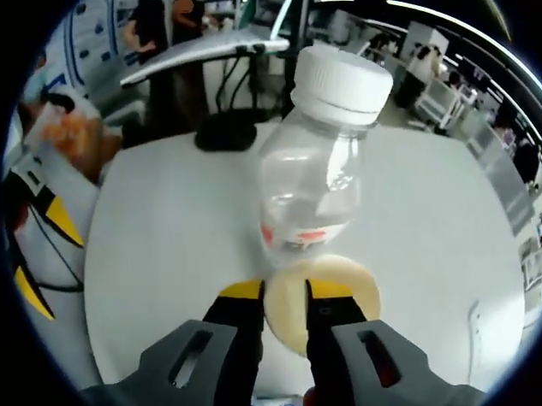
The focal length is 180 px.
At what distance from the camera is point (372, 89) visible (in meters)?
0.036

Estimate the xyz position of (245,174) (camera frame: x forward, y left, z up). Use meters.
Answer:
(0.236, 0.034, 0.037)

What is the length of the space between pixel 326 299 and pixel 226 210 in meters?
0.157

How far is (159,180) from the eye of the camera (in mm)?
227

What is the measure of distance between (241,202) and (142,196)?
0.148 m

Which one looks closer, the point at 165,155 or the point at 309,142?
the point at 309,142

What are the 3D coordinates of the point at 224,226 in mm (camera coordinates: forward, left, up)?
(196, 51, -26)

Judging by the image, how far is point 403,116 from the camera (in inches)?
77.98

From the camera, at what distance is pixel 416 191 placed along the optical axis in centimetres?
23.8

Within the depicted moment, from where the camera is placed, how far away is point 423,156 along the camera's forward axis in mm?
294

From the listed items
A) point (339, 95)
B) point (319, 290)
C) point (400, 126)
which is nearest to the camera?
point (339, 95)

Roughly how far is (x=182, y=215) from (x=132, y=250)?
0.084m

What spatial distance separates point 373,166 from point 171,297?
0.333 metres

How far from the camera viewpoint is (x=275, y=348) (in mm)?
130

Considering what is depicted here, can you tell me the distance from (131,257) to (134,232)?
0.033 meters

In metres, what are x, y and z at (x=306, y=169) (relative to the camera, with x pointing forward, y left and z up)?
(0.067, -0.013, 0.013)

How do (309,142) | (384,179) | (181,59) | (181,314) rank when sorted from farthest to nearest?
(384,179) > (181,59) > (181,314) > (309,142)

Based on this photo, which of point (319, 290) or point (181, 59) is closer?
point (319, 290)

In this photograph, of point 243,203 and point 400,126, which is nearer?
point 243,203

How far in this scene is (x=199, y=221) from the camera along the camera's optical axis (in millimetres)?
197

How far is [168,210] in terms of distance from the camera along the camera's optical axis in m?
0.202

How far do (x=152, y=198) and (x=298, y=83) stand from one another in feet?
0.779

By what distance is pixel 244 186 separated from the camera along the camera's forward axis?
226mm
